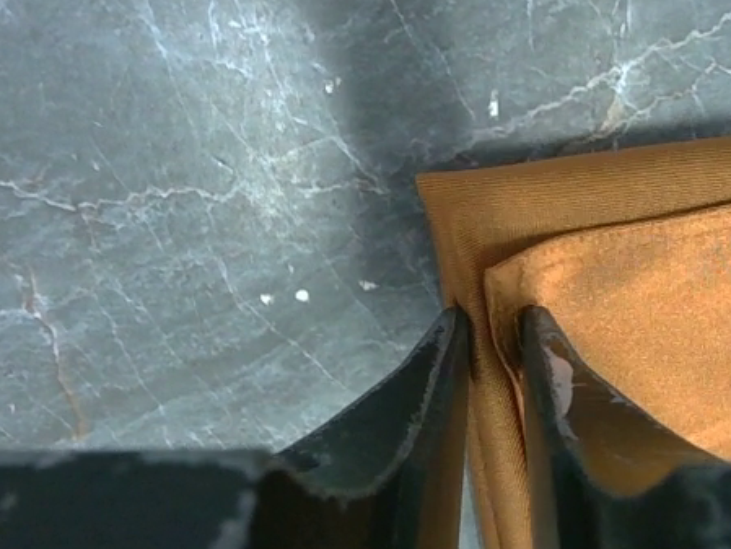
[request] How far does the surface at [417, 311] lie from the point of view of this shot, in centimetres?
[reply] Approximately 15.3 centimeters.
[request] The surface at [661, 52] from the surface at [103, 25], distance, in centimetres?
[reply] The distance is about 9.9 centimeters.
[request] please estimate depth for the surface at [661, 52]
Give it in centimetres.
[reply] 12.3 centimeters or so.
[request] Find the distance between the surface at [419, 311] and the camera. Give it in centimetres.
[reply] I'd estimate 15.3 centimeters.
